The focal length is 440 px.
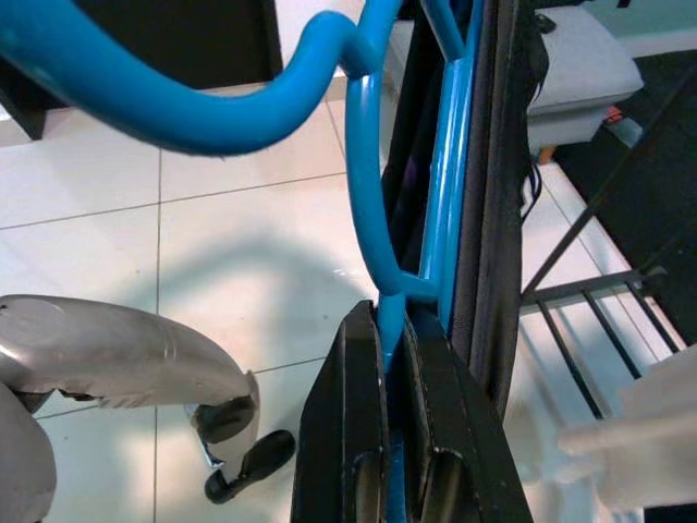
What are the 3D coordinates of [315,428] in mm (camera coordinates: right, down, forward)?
(-5, 27, 68)

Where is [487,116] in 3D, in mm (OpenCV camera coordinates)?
(38, -38, 121)

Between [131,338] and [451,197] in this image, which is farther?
[131,338]

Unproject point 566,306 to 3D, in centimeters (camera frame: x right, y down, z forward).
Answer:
(49.8, 12.1, 100.7)

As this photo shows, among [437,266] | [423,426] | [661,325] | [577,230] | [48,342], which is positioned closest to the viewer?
[423,426]

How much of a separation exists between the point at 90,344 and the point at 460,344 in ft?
1.16

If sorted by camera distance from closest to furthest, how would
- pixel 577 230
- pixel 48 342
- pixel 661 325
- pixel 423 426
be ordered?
1. pixel 423 426
2. pixel 48 342
3. pixel 577 230
4. pixel 661 325

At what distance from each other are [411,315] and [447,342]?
0.42 inches

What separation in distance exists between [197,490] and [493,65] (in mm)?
884

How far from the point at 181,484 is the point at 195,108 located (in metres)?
0.90

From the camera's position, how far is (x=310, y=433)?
0.07m

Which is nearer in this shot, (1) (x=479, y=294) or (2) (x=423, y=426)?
(2) (x=423, y=426)

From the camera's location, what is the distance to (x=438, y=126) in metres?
0.12

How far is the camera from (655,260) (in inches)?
36.06

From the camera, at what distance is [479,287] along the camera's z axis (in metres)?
0.12

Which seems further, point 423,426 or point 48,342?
point 48,342

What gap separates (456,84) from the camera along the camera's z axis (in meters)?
0.12

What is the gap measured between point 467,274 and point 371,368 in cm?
4.9

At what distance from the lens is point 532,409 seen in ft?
2.88

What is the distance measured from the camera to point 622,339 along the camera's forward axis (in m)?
0.96

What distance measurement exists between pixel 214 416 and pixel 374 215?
1.827 ft

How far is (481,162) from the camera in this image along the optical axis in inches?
4.69

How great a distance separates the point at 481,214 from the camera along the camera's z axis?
0.12 meters
